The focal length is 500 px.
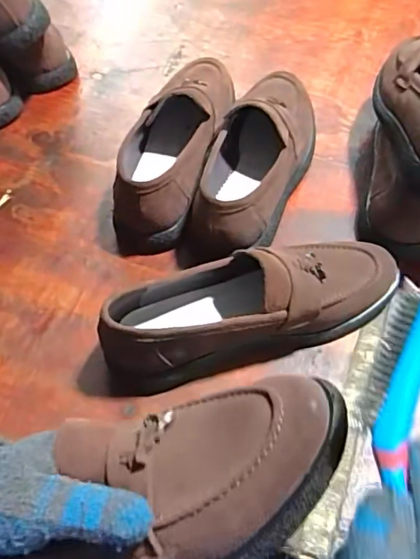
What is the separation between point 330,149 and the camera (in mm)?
590

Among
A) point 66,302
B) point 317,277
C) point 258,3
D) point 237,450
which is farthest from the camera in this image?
point 258,3

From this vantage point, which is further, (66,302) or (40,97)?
(40,97)

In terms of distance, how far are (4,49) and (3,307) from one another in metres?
0.32

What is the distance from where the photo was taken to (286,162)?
0.51 meters

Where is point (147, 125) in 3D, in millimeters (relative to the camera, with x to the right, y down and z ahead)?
(-66, -165, 553)

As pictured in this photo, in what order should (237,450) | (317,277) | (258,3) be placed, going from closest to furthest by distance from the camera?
1. (237,450)
2. (317,277)
3. (258,3)

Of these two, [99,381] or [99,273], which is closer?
[99,381]

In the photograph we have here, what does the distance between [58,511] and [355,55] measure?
0.65 metres

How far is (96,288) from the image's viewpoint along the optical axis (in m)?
0.50

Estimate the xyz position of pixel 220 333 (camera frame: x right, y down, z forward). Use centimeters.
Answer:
(0.9, 4.4, 39.6)

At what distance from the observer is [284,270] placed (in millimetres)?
401

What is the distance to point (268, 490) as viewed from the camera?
24.6cm

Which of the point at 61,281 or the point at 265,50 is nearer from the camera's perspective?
the point at 61,281

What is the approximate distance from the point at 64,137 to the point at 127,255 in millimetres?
199

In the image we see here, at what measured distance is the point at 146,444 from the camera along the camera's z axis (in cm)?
27.0

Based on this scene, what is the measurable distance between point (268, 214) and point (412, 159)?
0.14m

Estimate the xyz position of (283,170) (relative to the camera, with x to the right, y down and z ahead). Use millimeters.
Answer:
(75, -110, 505)

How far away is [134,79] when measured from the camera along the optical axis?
674 mm

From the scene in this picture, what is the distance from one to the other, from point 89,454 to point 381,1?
0.75m

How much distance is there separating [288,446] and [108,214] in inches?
14.89

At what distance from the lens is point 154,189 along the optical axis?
18.43 inches

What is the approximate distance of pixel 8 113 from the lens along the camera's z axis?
624 mm
